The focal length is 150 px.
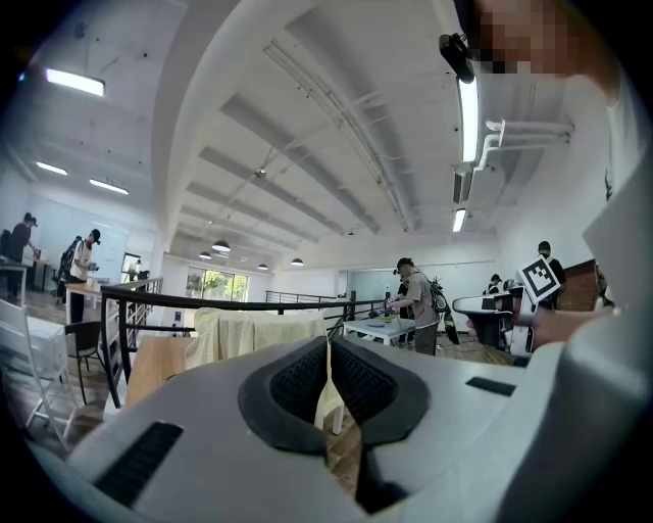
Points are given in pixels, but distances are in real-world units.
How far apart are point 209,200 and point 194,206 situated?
3.121 ft

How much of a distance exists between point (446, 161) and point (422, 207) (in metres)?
1.772

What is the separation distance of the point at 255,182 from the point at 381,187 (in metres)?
3.020

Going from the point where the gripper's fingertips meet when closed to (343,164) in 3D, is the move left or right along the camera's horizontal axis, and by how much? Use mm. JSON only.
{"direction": "right", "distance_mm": 317}

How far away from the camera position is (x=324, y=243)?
22.625 feet

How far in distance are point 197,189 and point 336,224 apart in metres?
4.781

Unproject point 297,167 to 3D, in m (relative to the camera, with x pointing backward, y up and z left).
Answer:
(-2.776, 1.877, 0.605)

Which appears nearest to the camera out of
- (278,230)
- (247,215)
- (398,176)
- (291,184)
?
(398,176)

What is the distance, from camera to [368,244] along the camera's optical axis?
600.1 centimetres

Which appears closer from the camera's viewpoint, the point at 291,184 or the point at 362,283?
the point at 291,184

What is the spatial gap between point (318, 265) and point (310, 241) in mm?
1137

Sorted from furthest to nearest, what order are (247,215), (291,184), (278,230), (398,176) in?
(278,230) → (247,215) → (291,184) → (398,176)

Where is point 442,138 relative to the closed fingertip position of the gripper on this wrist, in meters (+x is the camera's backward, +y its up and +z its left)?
(-1.662, 2.062, -1.870)

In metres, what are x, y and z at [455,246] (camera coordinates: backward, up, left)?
(-4.302, 0.473, -4.296)

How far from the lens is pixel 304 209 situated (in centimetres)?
467.6

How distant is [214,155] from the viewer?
2528 millimetres

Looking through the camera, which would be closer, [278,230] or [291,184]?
[291,184]

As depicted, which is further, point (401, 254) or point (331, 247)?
point (331, 247)

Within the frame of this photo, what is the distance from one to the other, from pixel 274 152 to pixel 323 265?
485.2 cm

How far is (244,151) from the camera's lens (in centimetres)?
254.8

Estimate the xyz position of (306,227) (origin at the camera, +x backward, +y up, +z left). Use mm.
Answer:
(-6112, 1356, 853)

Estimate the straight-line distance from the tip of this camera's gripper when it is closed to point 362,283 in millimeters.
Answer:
6287

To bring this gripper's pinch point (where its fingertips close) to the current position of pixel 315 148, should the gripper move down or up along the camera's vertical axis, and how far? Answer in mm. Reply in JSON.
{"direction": "up", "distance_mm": 2145}

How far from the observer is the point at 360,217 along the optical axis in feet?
15.587

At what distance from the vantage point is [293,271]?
6.989m

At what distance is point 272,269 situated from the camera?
23.724 ft

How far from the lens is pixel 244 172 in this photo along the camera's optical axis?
3.105 m
